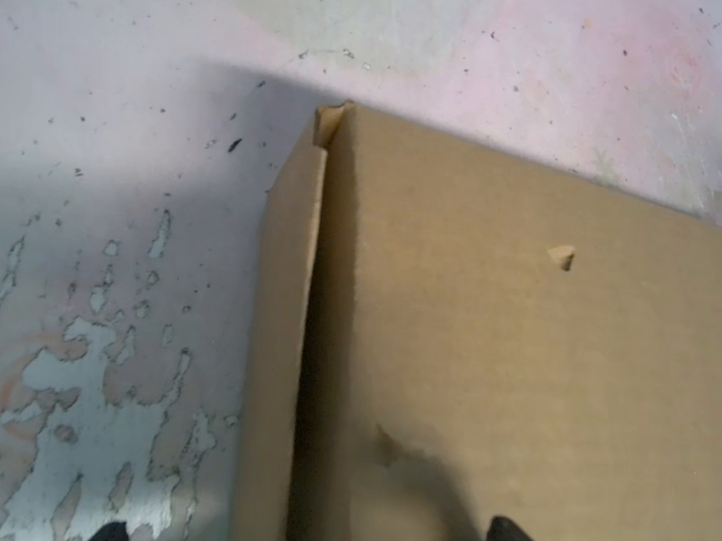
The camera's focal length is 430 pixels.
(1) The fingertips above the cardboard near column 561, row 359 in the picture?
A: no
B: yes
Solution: A: no
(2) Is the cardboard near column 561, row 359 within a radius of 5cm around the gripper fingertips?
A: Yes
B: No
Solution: B: No
